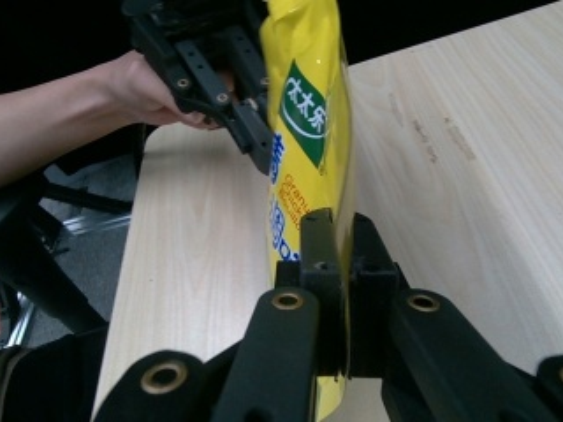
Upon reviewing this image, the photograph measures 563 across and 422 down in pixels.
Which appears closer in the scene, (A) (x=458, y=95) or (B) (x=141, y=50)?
(B) (x=141, y=50)

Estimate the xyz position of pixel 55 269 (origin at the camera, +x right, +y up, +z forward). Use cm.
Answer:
(-28.9, -7.6, 49.8)

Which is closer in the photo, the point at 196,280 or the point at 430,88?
the point at 196,280

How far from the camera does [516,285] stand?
215 millimetres

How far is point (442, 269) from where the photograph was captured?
0.770ft

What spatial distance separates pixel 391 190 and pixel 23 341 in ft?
4.365

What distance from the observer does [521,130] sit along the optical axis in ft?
0.918

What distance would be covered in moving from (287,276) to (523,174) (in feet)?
0.787

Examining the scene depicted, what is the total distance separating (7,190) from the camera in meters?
0.376

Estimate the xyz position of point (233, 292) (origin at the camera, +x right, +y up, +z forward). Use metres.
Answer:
(-0.034, -0.058, 0.272)

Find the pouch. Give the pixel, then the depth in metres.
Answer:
(307,113), 0.114 metres

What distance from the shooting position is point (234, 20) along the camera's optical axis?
0.780 ft

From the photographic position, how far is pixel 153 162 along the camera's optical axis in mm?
396

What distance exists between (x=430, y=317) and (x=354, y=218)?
0.152 feet

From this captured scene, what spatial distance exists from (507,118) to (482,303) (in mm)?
159

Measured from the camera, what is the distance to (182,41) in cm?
22.6

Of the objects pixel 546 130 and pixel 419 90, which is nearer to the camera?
pixel 546 130

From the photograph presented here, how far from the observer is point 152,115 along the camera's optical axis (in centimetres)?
31.7
